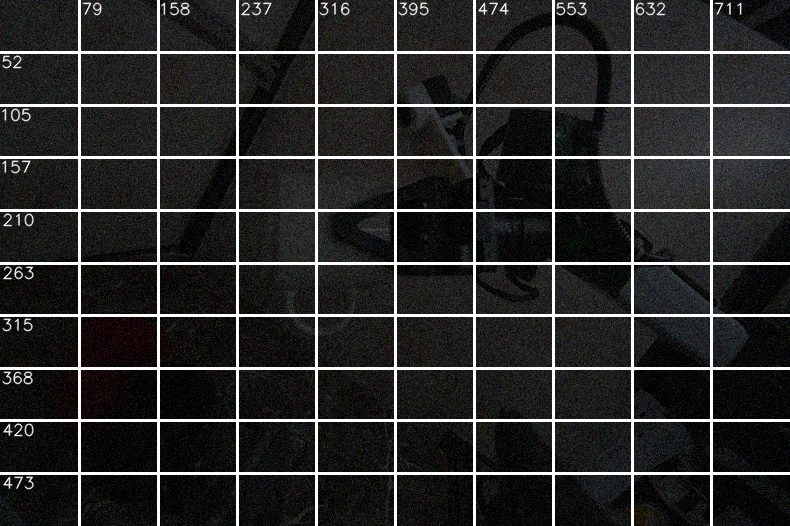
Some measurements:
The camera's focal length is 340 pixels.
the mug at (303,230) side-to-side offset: Left by 53 mm
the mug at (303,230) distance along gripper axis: 136 mm
